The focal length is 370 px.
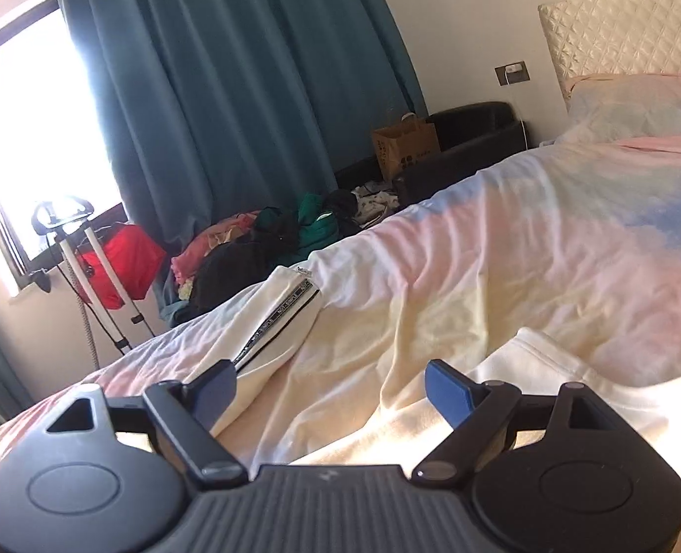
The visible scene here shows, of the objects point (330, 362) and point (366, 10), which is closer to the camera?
point (330, 362)

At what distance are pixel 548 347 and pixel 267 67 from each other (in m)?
1.65

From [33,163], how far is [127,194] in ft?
2.18

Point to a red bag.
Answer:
[122, 263]

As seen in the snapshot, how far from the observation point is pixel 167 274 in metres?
1.40

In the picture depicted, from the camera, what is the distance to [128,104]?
4.100 feet

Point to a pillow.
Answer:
[640, 105]

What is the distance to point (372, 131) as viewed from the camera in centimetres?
160.8

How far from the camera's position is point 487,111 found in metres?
1.41

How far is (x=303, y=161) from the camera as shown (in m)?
1.63

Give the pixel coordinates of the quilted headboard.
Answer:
(621, 31)

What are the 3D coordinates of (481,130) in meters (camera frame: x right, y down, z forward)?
(0.624, -0.645, 1.448)

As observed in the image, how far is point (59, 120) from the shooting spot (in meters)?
1.27

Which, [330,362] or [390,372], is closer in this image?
[390,372]

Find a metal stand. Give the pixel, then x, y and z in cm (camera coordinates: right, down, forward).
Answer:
(85, 281), at (-80.0, 1.6, 95.5)

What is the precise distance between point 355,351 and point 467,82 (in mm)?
1580

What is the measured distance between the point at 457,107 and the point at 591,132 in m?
0.94

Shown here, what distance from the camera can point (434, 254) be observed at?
1.793 feet

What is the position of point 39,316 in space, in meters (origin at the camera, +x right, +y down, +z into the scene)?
(-1.455, 0.192, 1.327)

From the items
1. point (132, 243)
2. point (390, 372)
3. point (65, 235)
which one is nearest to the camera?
point (390, 372)

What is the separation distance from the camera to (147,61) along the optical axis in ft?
4.04
